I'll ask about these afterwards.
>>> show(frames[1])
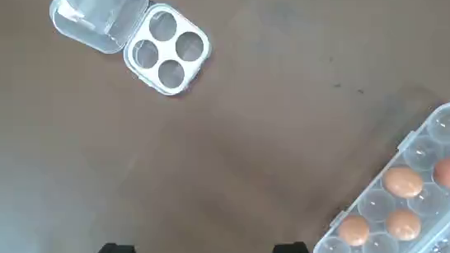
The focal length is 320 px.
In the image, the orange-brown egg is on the right.
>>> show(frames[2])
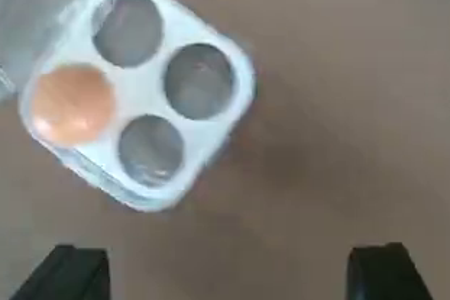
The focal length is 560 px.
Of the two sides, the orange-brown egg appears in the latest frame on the left.
